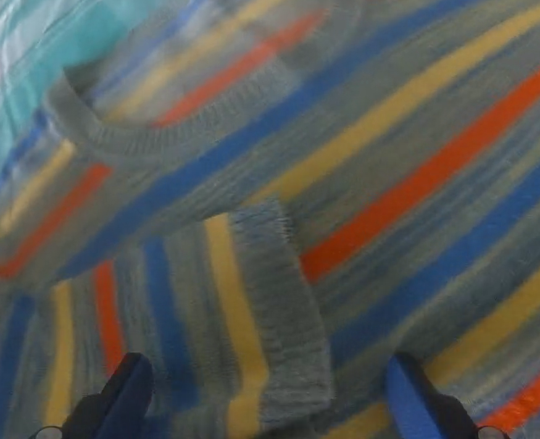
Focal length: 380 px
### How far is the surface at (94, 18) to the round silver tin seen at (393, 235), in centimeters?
can't see any round silver tin

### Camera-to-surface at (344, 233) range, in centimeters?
10.2

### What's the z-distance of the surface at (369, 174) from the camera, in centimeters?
10.6

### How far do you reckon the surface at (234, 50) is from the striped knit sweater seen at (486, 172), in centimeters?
9.9

